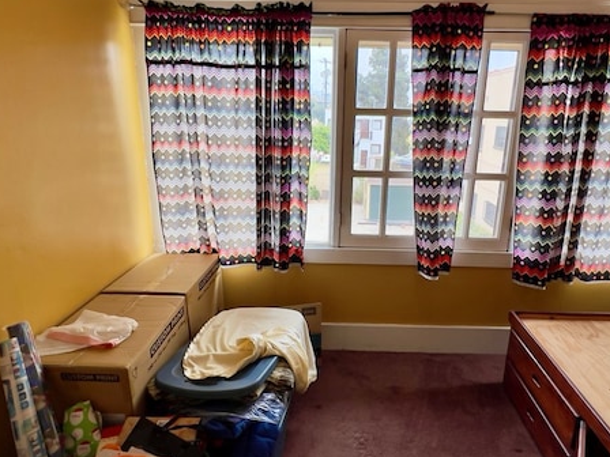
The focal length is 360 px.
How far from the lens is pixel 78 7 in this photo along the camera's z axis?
1502mm

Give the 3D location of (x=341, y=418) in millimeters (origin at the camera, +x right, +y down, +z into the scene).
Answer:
(184, 903, 1805)

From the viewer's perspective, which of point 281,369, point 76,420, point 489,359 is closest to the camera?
point 76,420

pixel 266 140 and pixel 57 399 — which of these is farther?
pixel 266 140

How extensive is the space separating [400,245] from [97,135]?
1.64m

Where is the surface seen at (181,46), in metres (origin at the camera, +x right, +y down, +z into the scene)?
(-0.61, -0.92, 1.80)

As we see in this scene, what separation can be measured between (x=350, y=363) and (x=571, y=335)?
114cm

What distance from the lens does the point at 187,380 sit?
4.63ft

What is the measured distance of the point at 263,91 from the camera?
1.83 meters

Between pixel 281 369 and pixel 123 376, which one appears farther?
pixel 281 369

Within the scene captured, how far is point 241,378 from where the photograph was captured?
1.42m

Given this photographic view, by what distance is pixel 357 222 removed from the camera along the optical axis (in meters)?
2.13

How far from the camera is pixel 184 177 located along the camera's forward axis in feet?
6.57

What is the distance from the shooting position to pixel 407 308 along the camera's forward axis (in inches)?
86.8

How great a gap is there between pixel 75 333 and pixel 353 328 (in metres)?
1.44

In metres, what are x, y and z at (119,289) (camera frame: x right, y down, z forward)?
(-0.84, 0.27, 1.76)

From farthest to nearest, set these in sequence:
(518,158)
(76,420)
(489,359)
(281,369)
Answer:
(489,359) → (518,158) → (281,369) → (76,420)

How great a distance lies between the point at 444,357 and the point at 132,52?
2.46m

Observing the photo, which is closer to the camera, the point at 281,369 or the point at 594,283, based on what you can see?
the point at 281,369

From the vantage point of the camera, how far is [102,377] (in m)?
1.29

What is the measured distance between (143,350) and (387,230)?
1365mm

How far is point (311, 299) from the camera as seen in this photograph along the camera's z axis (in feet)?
7.32

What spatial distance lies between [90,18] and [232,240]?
47.9 inches
